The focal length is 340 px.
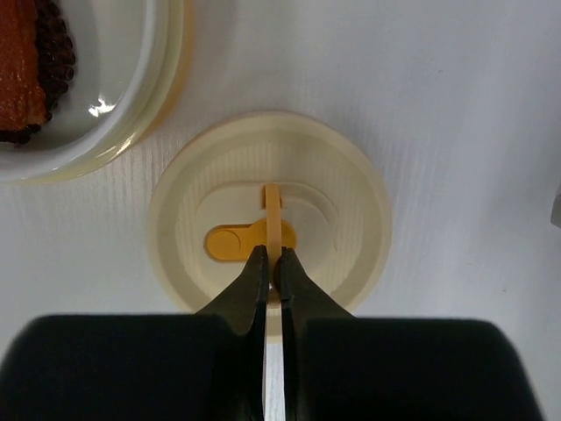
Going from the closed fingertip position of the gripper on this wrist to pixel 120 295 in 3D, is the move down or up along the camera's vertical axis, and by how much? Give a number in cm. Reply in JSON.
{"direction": "down", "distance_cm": 2.4}

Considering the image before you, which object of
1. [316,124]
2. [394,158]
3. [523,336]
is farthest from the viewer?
[523,336]

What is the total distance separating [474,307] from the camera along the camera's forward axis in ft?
0.667

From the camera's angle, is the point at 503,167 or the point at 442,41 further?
the point at 503,167

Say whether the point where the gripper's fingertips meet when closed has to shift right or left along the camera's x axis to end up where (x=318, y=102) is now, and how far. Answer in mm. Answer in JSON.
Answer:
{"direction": "right", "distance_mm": 19}

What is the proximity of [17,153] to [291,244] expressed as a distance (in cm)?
11.0

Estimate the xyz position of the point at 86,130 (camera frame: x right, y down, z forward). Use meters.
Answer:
(-0.088, -0.037, 0.152)

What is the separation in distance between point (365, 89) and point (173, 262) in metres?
0.121

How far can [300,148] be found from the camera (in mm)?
148

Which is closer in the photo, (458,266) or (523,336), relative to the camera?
(458,266)

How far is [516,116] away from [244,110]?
134 mm

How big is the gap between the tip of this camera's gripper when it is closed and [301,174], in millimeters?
38

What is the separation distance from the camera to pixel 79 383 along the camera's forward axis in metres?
0.030

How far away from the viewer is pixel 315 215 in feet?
0.510

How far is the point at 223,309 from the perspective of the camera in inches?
3.24

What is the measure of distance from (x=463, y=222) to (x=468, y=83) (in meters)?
0.071

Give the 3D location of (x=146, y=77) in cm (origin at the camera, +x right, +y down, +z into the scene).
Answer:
(-4.0, -4.0, 10.1)

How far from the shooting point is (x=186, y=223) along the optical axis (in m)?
0.158

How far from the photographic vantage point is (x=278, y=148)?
147 mm

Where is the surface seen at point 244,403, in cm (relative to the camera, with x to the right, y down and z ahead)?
(-0.6, 3.1, 5.6)

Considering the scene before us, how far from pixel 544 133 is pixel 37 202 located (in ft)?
0.827

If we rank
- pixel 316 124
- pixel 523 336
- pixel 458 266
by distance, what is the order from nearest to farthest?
pixel 316 124
pixel 458 266
pixel 523 336

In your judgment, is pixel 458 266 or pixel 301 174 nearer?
pixel 301 174

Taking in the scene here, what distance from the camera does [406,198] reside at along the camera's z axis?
0.176 m

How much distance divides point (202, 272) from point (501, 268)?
168 mm

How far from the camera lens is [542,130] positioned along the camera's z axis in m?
0.170

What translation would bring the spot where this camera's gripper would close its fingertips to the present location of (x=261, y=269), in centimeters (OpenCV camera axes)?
(-0.5, -0.1, -3.4)
